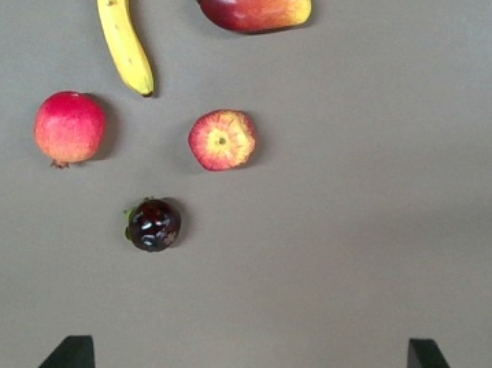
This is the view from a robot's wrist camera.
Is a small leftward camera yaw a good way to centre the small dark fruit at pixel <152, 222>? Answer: yes
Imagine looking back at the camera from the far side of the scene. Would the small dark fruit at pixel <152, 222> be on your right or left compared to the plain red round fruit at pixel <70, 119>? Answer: left
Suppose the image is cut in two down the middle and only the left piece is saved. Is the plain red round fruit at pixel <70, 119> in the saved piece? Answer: yes
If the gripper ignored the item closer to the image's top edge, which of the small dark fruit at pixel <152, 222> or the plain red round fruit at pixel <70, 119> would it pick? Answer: the small dark fruit
